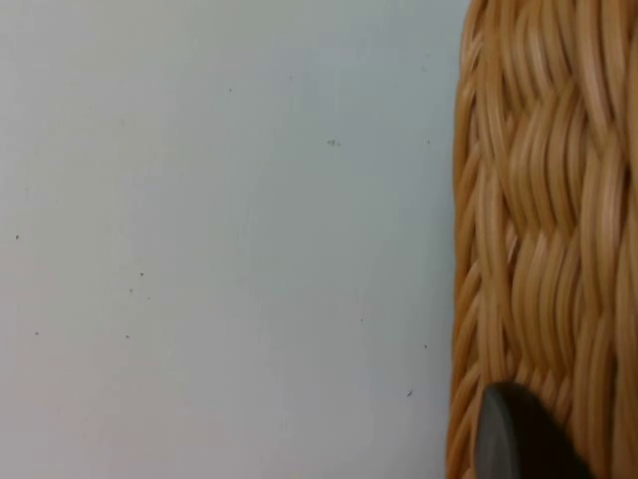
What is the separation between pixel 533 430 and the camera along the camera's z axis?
0.095m

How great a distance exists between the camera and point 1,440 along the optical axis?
0.175 meters

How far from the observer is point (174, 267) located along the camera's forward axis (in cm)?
19.0

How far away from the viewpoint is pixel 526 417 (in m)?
0.099

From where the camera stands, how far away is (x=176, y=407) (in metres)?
0.192

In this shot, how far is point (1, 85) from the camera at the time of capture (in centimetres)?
17.2

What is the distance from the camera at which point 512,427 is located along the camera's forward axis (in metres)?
0.096

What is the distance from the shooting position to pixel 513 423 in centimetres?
9.8

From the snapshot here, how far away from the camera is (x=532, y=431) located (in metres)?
0.094
